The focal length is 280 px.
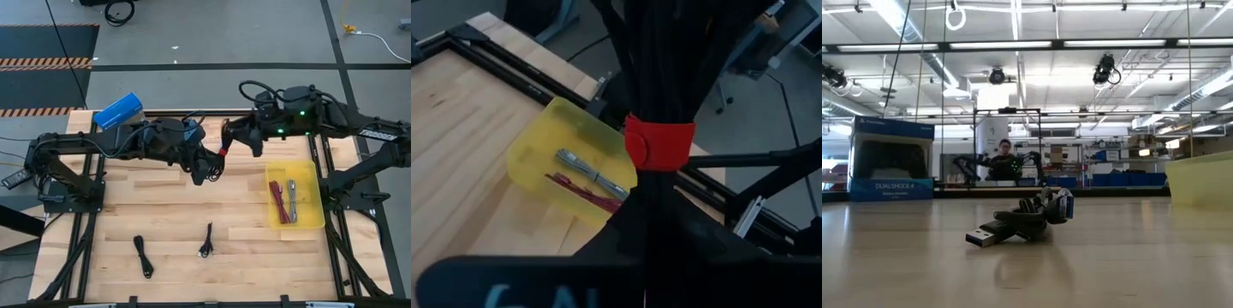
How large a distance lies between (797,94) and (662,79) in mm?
5552

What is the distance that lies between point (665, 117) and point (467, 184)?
1.455 ft

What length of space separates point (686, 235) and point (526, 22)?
243.3cm

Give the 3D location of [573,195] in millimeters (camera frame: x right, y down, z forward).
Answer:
(-68, 67, 455)

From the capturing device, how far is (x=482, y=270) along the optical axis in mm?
35

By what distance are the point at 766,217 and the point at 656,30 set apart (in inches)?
30.54

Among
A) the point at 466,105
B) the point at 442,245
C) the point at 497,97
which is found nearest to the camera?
the point at 442,245

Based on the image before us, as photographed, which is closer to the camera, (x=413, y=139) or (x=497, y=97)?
(x=413, y=139)

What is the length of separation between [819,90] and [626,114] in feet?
19.587

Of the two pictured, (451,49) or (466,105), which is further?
(451,49)

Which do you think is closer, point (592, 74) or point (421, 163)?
point (421, 163)

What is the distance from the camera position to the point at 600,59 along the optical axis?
244.2 cm

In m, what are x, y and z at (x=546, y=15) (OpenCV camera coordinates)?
(-0.527, -1.040, 2.138)

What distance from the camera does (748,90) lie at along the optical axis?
11.925 feet

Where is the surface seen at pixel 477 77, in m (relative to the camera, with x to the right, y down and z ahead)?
(-0.283, -0.157, 0.588)

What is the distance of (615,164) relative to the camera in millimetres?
616

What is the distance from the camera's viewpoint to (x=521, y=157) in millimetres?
521

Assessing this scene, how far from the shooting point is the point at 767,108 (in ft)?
11.737

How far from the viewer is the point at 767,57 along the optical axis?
2483mm

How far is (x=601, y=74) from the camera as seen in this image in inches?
91.37

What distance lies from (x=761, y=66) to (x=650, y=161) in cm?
289.7

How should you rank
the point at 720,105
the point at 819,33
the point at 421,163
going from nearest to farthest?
1. the point at 421,163
2. the point at 720,105
3. the point at 819,33

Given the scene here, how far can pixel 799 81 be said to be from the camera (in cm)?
500.6
